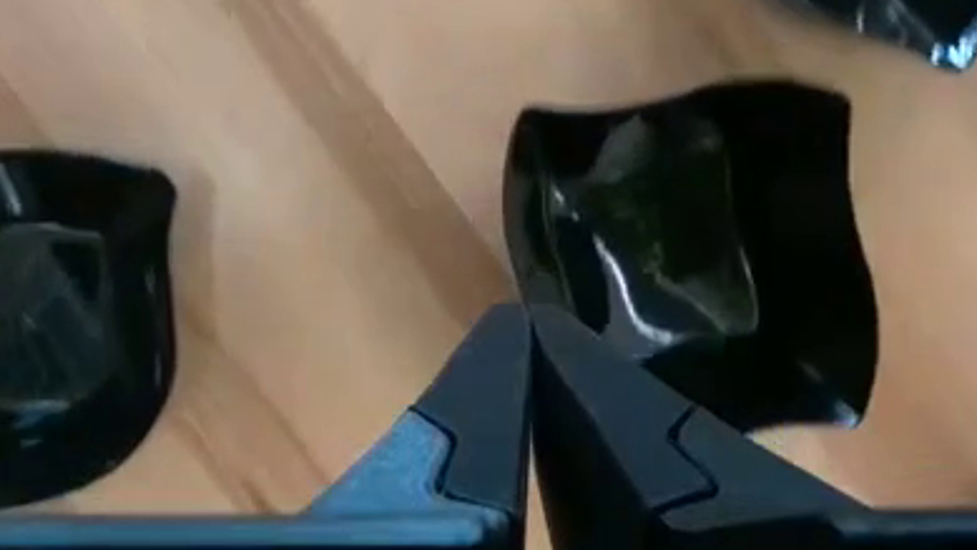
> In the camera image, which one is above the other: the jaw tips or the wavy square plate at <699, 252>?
the wavy square plate at <699, 252>
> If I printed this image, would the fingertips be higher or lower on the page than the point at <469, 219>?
lower
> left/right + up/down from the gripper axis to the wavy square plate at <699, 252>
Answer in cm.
right: 5.4 centimetres and down: 3.6 centimetres
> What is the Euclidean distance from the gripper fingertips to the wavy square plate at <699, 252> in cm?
13.1 centimetres
